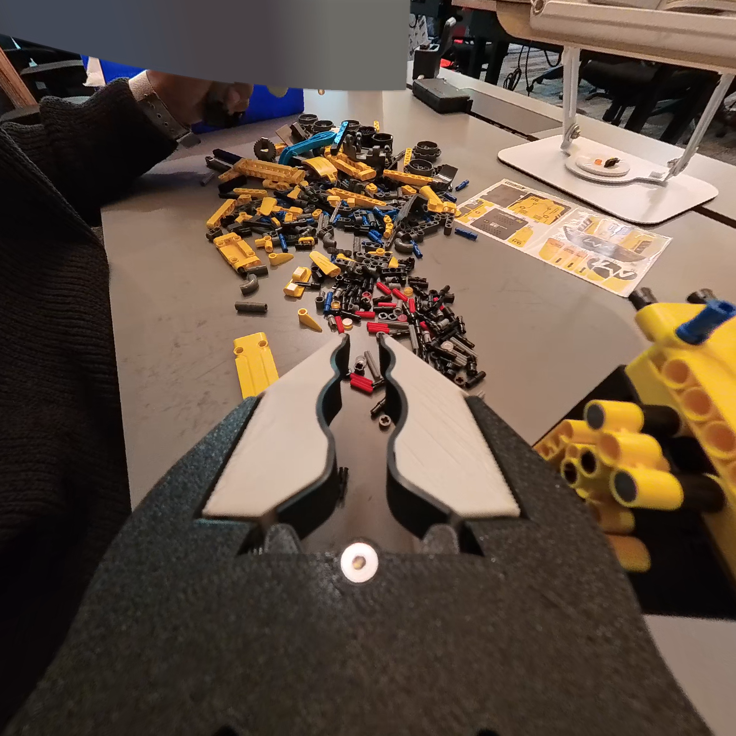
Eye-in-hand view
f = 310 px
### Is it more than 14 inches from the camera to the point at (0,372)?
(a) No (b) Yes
(a)

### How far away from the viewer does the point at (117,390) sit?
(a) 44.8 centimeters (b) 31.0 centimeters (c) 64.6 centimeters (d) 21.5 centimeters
(d)

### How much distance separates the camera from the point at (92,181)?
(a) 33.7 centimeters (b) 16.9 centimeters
(a)

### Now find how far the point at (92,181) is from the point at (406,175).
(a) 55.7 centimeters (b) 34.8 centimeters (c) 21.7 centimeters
(b)

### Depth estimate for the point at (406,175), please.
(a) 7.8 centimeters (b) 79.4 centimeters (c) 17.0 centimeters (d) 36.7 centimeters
(d)

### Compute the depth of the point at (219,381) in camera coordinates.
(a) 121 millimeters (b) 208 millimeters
(b)

